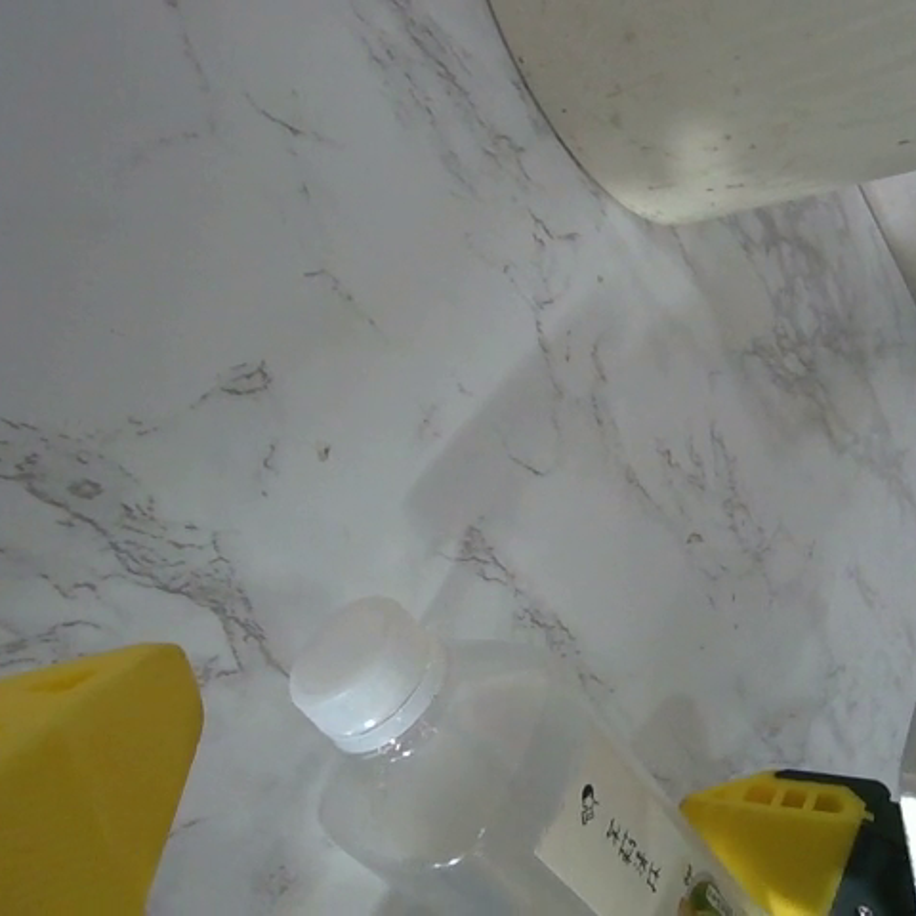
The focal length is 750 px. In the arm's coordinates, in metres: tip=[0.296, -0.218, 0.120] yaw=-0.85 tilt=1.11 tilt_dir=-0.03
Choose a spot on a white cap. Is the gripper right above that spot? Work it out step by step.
White cap: pixel (369, 676)
Where the gripper would land: (160, 648)
Error right in the picture ≈ 0.023 m
Error up in the picture ≈ -0.004 m
Picture right, in the arm's axes = (cos(yaw), sin(yaw)) = (cos(-0.85), sin(-0.85)) = (0.660, -0.751)
Picture up, in the arm's axes = (-sin(yaw), cos(yaw)) = (0.751, 0.660)
Move = error right × picture right + error up × picture up = 0.023 × (0.660, -0.751) + (-0.004) × (0.751, 0.660) = (0.012, -0.020) m
New position = tip + move = (0.296, -0.218) + (0.012, -0.020) = (0.308, -0.238) m
Length of the move = √(0.012² + (-0.020)²) = 0.023 m
Lined up (within 0.02 m)? 0.023 ≥ 0.02, so no
